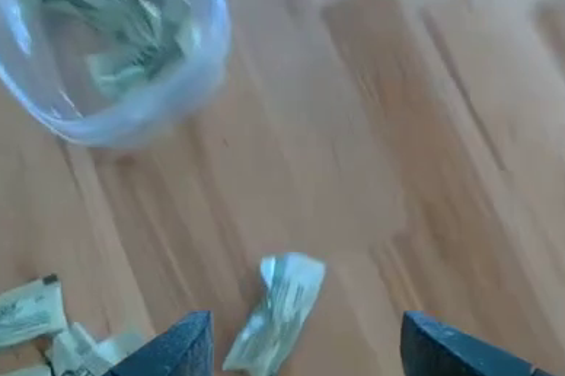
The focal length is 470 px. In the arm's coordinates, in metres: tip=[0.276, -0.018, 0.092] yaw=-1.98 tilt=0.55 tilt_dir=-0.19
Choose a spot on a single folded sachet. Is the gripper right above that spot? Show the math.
Single folded sachet: pixel (275, 316)
Going straight down, the gripper lands at: (321, 329)
Offset right in the picture ≈ -0.020 m
Offset up in the picture ≈ 0.006 m
Picture right, in the arm's axes = (cos(yaw), sin(yaw)) = (cos(-1.98), sin(-1.98)) = (-0.398, -0.917)
Picture up, in the arm's axes = (-sin(yaw), cos(yaw)) = (0.917, -0.398)
Move = offset right × picture right + offset up × picture up = -0.020 × (-0.398, -0.917) + 0.006 × (0.917, -0.398) = (0.013, 0.016) m
New position = tip + move = (0.276, -0.018) + (0.013, 0.016) = (0.289, -0.002) m
Distance to move = √(0.013² + 0.016²) = 0.021 m
Lined up (within 0.02 m)? 0.021 ≥ 0.02, so no
